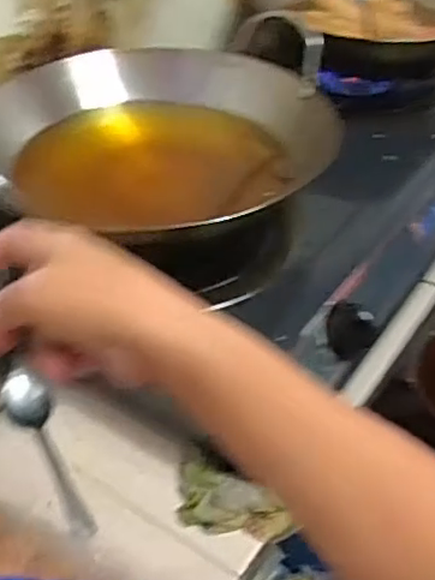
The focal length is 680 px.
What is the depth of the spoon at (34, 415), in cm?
57.3
